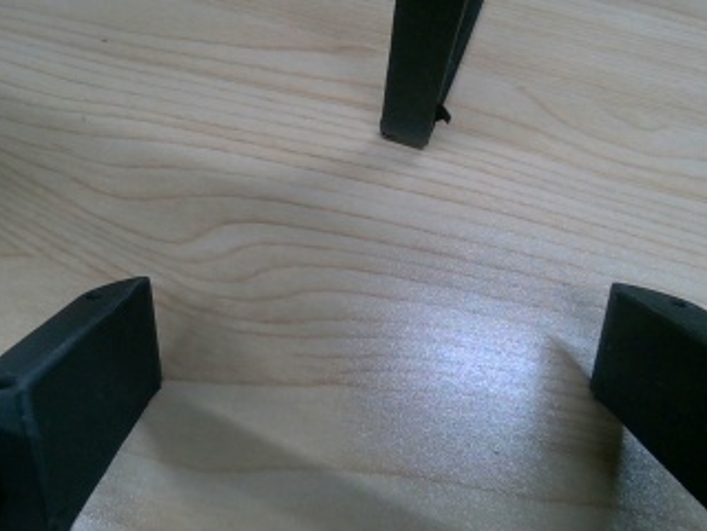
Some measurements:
Of pixel x=668, y=213 and pixel x=396, y=492, the shallower in depth is pixel x=396, y=492.
In this image, the depth of pixel x=566, y=459 is roughly 2.5 in.
Between pixel x=471, y=379 and pixel x=690, y=149, the more distant from the lens is pixel x=690, y=149.
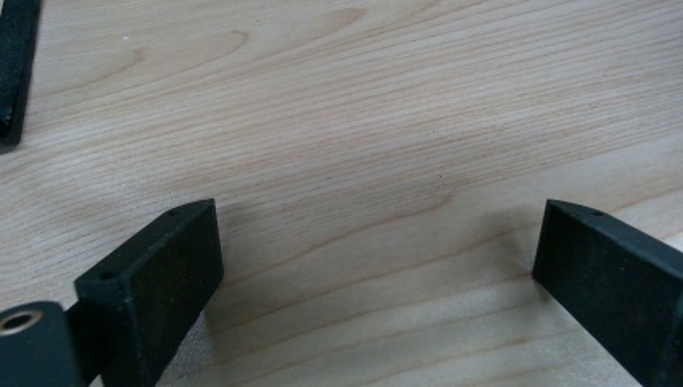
Of pixel x=622, y=266 and pixel x=139, y=36, the shallower in depth is pixel x=622, y=266.
In this image, the depth of pixel x=197, y=137 is roughly 5.5 in.
Between pixel x=532, y=270 and pixel x=334, y=124, the more distant from the lens is pixel x=334, y=124.
